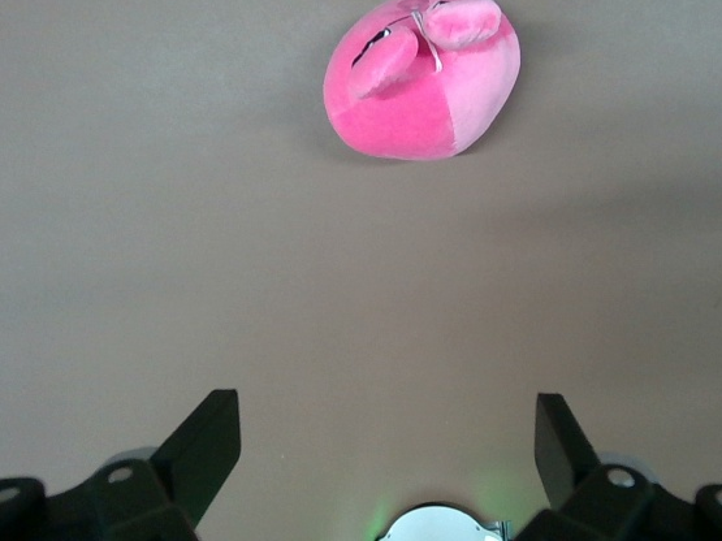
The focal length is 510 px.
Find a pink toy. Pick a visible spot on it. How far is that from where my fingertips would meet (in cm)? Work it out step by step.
Where the fingertips would meet: at (388, 424), depth ≈ 16.4 cm
Pink toy: at (423, 72), depth ≈ 37.1 cm
Ahead = object depth - fingertip depth = 37.1 - 16.4 = 20.7 cm
Right of the fingertips ≈ 1.3 cm
Down from the fingertips ≈ -18.2 cm
Total distance = √(ahead² + right² + down²) = √(20.7² + 1.3² + (-18.2)²) = 27.6 cm
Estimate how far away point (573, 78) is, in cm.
52.6
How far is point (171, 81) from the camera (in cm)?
53.7
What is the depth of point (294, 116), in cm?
54.1
